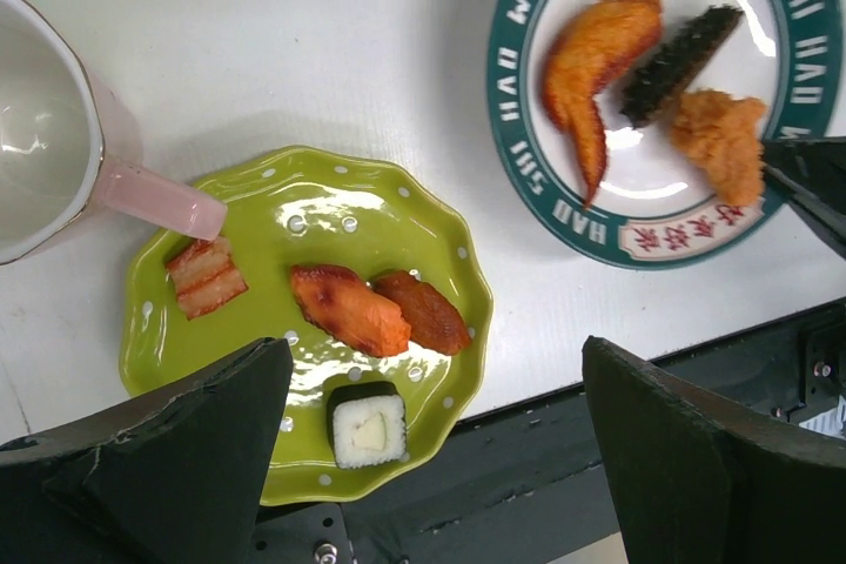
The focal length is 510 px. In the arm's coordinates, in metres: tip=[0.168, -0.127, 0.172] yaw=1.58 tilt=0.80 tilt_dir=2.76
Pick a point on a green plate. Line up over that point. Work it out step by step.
Green plate: pixel (330, 208)
Where the gripper would land: (349, 288)
Gap right in the picture ≈ -0.005 m
Gap up in the picture ≈ 0.041 m
Picture right, in the arm's axes = (cos(yaw), sin(yaw)) = (cos(1.58), sin(1.58)) = (-0.009, 1.000)
Picture up, in the arm's axes = (-sin(yaw), cos(yaw)) = (-1.000, -0.009)
Move = gap right × picture right + gap up × picture up = -0.005 × (-0.009, 1.000) + 0.041 × (-1.000, -0.009) = (-0.041, -0.005) m
New position = tip + move = (0.168, -0.127) + (-0.041, -0.005) = (0.127, -0.132) m
Distance to move = √((-0.041)² + (-0.005)²) = 0.041 m
Lined up to begin with (within 0.02 m)? 0.041 ≥ 0.02, so no
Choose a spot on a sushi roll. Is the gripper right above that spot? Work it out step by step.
Sushi roll: pixel (364, 405)
Where the gripper would land: (349, 288)
Gap right in the picture ≈ 0.006 m
Gap up in the picture ≈ -0.065 m
Picture right, in the arm's axes = (cos(yaw), sin(yaw)) = (cos(1.58), sin(1.58)) = (-0.009, 1.000)
Picture up, in the arm's axes = (-sin(yaw), cos(yaw)) = (-1.000, -0.009)
Move = gap right × picture right + gap up × picture up = 0.006 × (-0.009, 1.000) + (-0.065) × (-1.000, -0.009) = (0.065, 0.007) m
New position = tip + move = (0.168, -0.127) + (0.065, 0.007) = (0.233, -0.120) m
Distance to move = √(0.065² + 0.007²) = 0.065 m
Lined up (within 0.02 m)? 0.065 ≥ 0.02, so no
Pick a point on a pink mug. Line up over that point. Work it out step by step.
Pink mug: pixel (35, 140)
Where the gripper would land: (349, 288)
Gap right in the picture ≈ -0.135 m
Gap up in the picture ≈ 0.070 m
Picture right, in the arm's axes = (cos(yaw), sin(yaw)) = (cos(1.58), sin(1.58)) = (-0.009, 1.000)
Picture up, in the arm's axes = (-sin(yaw), cos(yaw)) = (-1.000, -0.009)
Move = gap right × picture right + gap up × picture up = -0.135 × (-0.009, 1.000) + 0.070 × (-1.000, -0.009) = (-0.069, -0.136) m
New position = tip + move = (0.168, -0.127) + (-0.069, -0.136) = (0.099, -0.263) m
Distance to move = √((-0.069)² + (-0.136)²) = 0.153 m
Lined up to begin with (within 0.02 m)? 0.153 ≥ 0.02, so no
